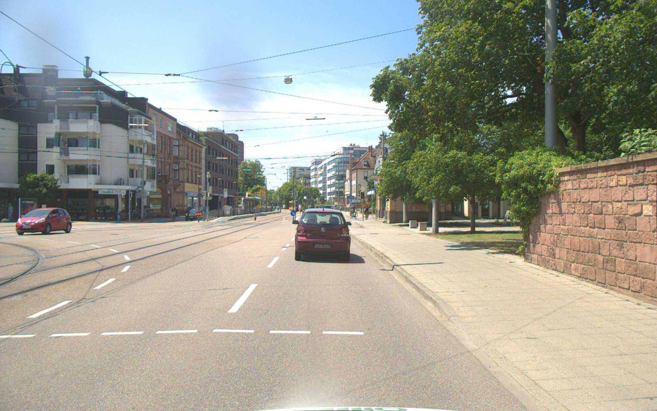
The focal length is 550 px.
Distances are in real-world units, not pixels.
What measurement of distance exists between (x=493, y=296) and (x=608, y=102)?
20.1 feet

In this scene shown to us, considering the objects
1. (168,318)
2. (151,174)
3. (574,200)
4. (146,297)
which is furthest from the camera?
(151,174)

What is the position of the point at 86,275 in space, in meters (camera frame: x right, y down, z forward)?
(-6.10, 1.72, 13.59)

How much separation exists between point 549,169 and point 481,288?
10.8ft

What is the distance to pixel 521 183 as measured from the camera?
12.5m

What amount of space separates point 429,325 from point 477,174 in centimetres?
2300

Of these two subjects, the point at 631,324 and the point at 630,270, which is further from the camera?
the point at 630,270

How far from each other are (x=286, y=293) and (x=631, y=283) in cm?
565

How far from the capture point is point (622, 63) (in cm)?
1228

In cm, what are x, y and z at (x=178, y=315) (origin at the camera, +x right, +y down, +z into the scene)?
(-221, 154, 787)

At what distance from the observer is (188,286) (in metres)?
11.0

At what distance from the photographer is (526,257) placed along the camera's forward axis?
13266 millimetres

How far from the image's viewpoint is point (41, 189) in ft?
179

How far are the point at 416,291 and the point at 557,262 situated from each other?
327cm

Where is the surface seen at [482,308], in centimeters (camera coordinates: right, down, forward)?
(219, 149, 813)

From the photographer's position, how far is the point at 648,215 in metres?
8.22

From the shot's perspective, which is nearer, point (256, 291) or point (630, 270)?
point (630, 270)

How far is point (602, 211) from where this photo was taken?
31.4 feet

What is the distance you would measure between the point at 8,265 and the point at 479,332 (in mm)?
14201

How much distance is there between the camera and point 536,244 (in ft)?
41.4

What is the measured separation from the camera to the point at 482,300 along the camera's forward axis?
8658 millimetres

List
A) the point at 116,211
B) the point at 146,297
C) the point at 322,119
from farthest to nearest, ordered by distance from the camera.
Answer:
1. the point at 116,211
2. the point at 322,119
3. the point at 146,297

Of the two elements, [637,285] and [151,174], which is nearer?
[637,285]
